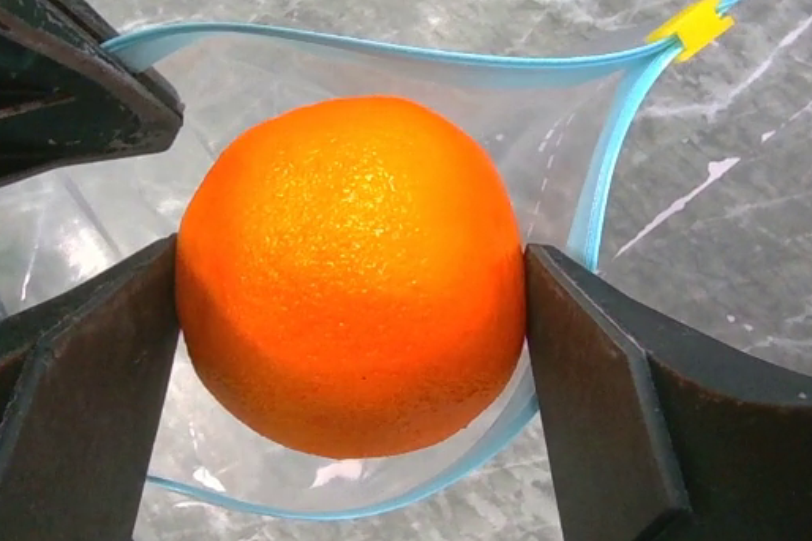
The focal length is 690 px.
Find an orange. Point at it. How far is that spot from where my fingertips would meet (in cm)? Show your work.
Where the fingertips would meet: pixel (357, 257), depth ≈ 14.9 cm
Orange: pixel (349, 253), depth ≈ 11.6 cm
Ahead = object depth - fingertip depth = 11.6 - 14.9 = -3.3 cm
Right of the fingertips ≈ 0.0 cm
Down from the fingertips ≈ -0.5 cm
Total distance = √(ahead² + right² + down²) = √((-3.3)² + 0.0² + (-0.5)²) = 3.3 cm
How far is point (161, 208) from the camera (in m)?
0.447
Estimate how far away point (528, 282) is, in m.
0.136
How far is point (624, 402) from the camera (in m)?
0.084
